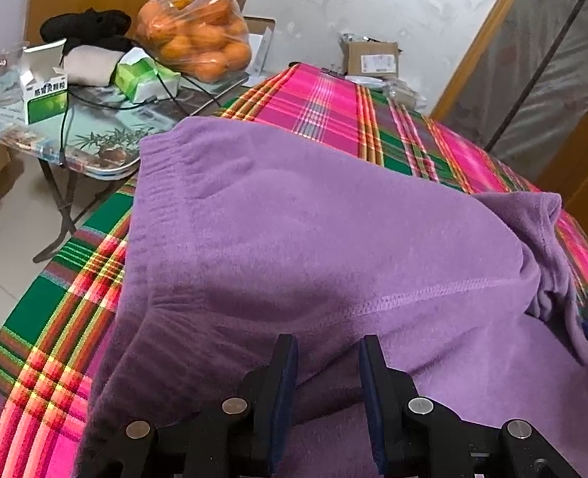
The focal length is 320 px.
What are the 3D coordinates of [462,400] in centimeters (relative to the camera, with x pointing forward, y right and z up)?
(12.8, 8.1, -7.9)

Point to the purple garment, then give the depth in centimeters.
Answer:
[313, 235], 16.9 centimeters

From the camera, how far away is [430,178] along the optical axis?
1.152 ft

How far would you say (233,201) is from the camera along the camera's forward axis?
0.182m

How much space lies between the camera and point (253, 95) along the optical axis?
35.7 cm

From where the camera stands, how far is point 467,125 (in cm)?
148.3

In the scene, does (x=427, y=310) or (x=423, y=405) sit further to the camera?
(x=427, y=310)

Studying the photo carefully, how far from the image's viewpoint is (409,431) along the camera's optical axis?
0.065 m

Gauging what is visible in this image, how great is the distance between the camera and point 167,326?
0.122m

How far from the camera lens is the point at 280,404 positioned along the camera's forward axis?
78 millimetres

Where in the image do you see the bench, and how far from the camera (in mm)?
(334, 109), 409 mm

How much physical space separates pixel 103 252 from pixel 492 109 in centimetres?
181.7

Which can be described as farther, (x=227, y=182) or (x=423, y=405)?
(x=227, y=182)

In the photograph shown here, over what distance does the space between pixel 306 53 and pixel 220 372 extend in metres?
1.418

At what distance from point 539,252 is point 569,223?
0.543 m

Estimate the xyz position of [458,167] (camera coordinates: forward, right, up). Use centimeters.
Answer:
(42.6, 23.9, 10.9)

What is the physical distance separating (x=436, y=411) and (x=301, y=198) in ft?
0.480

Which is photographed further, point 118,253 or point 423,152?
point 423,152

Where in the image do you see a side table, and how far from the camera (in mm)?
(87, 146), 402 mm

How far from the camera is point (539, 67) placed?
44.92 inches
